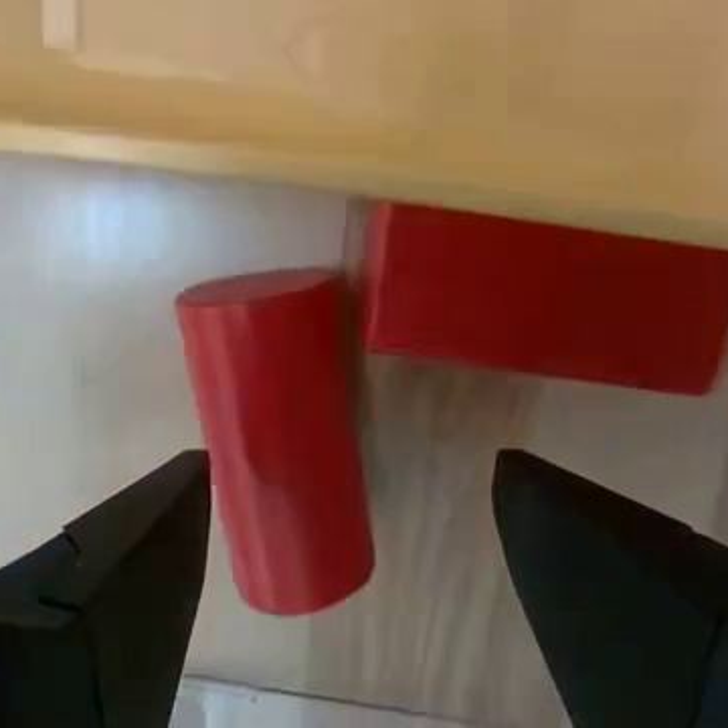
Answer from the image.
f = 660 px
[INFO] the red cylinder block at pixel column 261, row 320 target offset from the jaw tips: 1.4 cm to the left, then 2.7 cm up, then 0.5 cm forward
